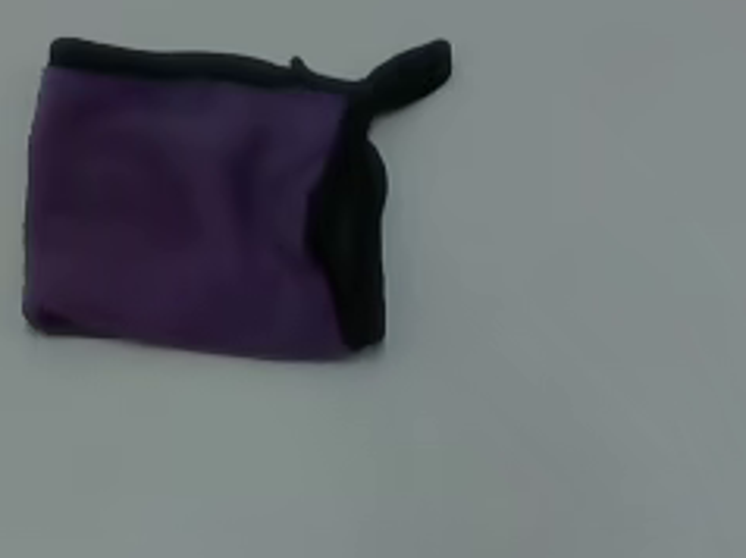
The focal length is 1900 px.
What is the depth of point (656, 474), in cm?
56.5
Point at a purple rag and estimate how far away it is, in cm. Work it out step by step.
Location: (202, 205)
Opposite edges: (27, 197), (384, 200)
Span in the image = sqrt((384 - 27)^2 + (200 - 197)^2) = 357 px
True span ≈ 11.4 cm
Distance = focal length * true span / span in the image = 1900 * 11.4 / 357 = 60.7 cm
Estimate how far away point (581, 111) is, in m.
0.637
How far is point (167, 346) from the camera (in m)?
0.583
